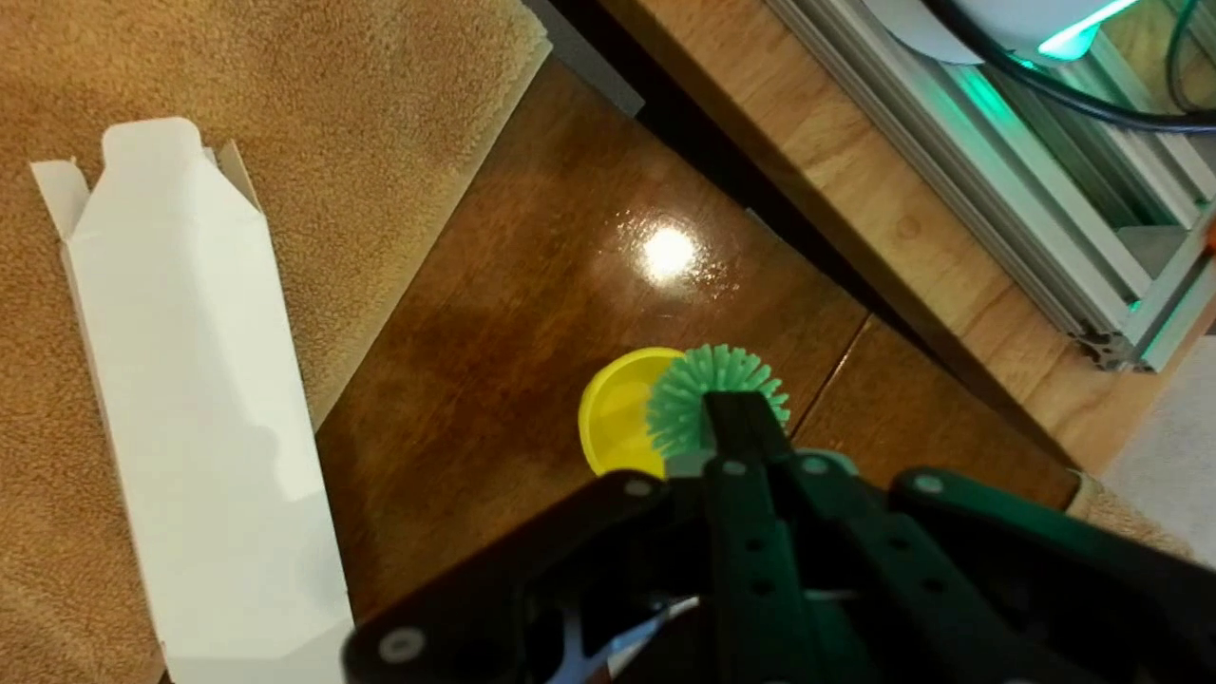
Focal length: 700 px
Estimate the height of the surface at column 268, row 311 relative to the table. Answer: Its height is 4.5 centimetres.
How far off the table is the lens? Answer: It's 29.1 centimetres up.
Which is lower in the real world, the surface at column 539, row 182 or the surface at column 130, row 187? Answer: It's the surface at column 539, row 182.
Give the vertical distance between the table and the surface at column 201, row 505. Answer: Its height is 4.2 centimetres.
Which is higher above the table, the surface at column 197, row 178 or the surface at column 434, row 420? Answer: It's the surface at column 197, row 178.
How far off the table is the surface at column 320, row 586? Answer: It's 4.1 centimetres up.
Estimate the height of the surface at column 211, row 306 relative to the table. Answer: It's 4.6 centimetres up.
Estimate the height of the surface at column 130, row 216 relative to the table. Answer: Its height is 4.8 centimetres.
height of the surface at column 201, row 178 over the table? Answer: It's 4.8 centimetres up.
